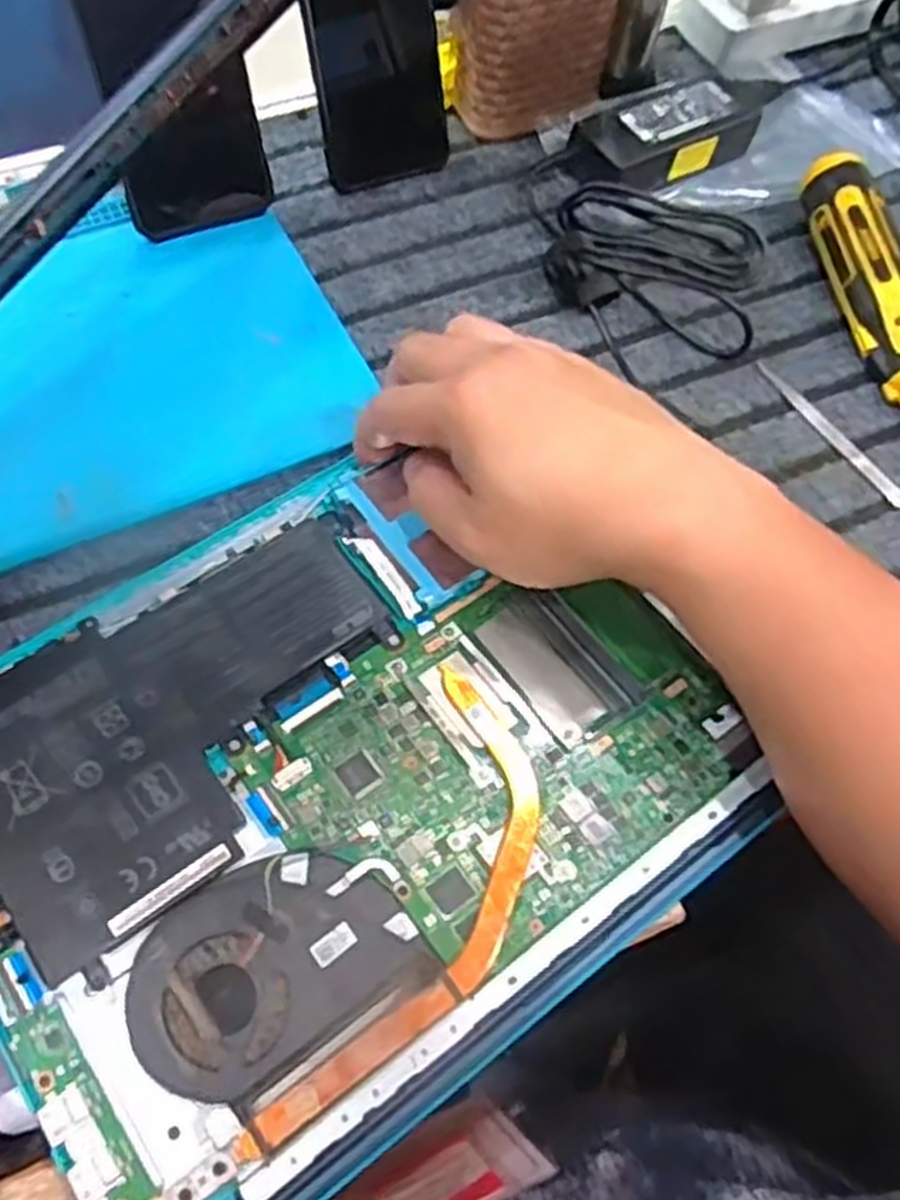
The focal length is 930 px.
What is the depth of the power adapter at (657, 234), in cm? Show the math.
Edge pixels: (636, 93), (634, 378)
Physical span ≈ 16.2 cm
Apparent span = √((636 - 634)² + (378 - 93)²) = 285 px
Distance = focal length × physical span / apparent span = 930 × 16.2 / 285 = 52.9 cm
